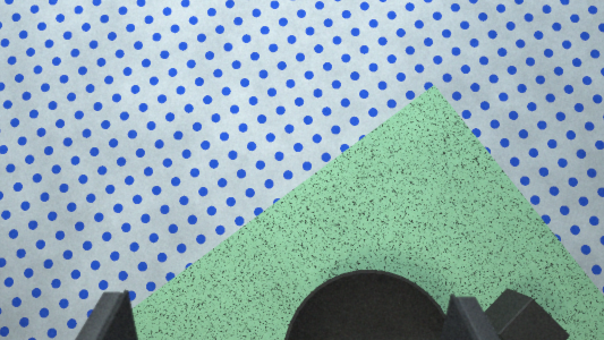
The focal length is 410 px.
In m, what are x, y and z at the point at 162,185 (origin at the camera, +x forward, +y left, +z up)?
(0.405, 0.141, -0.015)

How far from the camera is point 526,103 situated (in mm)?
418

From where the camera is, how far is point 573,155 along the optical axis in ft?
1.356

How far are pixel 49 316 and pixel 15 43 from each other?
0.283m

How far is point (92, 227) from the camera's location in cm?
40.0

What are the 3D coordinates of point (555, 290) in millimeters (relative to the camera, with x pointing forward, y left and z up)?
(399, -243, -116)

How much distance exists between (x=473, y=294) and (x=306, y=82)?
26.4 centimetres

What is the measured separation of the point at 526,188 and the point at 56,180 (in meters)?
0.471

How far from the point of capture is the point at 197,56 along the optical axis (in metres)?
0.418

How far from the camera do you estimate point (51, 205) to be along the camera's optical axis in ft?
1.317

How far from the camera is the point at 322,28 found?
16.61 inches

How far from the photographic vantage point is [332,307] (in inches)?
15.27

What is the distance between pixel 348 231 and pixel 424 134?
0.124 meters

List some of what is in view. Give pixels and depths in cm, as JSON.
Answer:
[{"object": "bowl", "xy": [365, 325], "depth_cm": 38.9}, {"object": "block", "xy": [525, 329], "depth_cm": 35.2}]

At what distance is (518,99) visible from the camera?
16.45 inches
